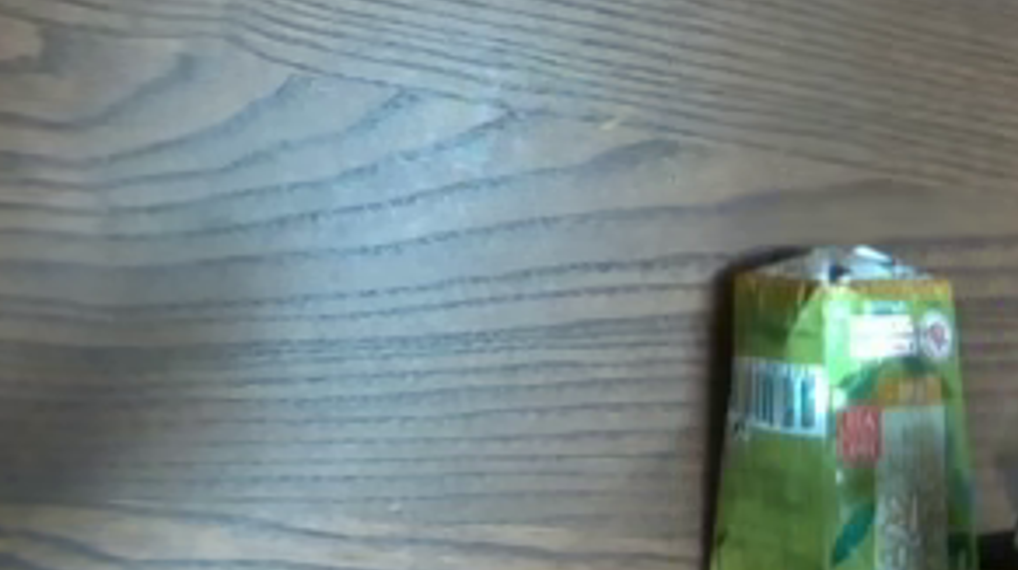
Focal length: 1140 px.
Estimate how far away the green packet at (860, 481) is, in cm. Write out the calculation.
True span ≈ 6.8 cm
Endpoints: (721, 470), (969, 490)
Apparent span = sqrt((969 - 721)^2 + (490 - 470)^2) = 249 px
Distance = focal length * true span / apparent span = 1140 * 6.8 / 249 = 31.1 cm
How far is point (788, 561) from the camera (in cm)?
31.6
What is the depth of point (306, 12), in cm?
32.0
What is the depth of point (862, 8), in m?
0.38
